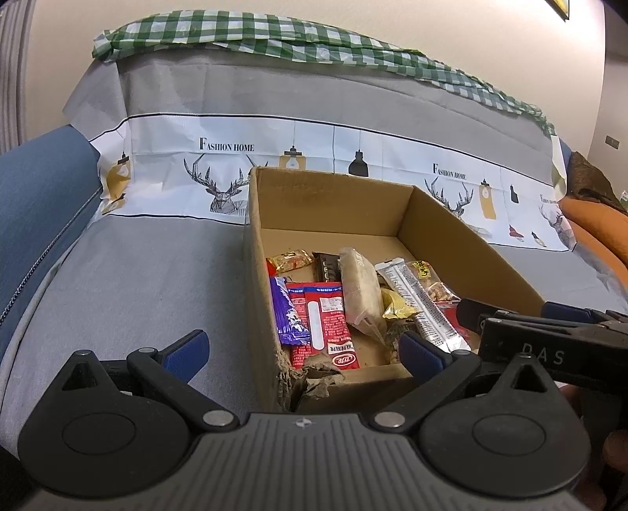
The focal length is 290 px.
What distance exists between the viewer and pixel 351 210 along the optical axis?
47.3 centimetres

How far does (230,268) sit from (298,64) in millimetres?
508

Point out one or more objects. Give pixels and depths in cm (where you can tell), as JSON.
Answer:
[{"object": "purple wrapper", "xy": [289, 315], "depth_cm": 26.9}, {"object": "blue armrest", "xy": [35, 189]}, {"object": "open cardboard box", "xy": [326, 204], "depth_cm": 45.8}, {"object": "long silver sachet", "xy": [422, 303], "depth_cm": 29.5}, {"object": "orange cushion", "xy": [597, 232]}]

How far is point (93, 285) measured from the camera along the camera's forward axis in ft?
1.022

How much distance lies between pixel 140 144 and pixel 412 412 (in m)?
0.682

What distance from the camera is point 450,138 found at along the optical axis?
734mm

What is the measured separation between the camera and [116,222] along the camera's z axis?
43.7cm

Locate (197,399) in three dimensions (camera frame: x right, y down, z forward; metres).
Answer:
(-0.028, 0.035, 0.067)

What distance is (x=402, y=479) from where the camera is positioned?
0.041 meters

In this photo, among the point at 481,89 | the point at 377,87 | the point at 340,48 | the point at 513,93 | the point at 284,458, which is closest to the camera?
the point at 284,458

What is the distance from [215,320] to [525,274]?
690mm

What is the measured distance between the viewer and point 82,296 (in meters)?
0.291

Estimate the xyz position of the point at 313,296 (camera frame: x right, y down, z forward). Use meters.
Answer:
(0.008, 0.035, 0.318)

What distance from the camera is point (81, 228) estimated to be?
41.5 centimetres

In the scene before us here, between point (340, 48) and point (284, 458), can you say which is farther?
point (340, 48)

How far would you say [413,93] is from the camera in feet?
2.178

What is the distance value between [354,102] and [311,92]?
0.371ft

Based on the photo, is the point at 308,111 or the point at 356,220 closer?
the point at 356,220
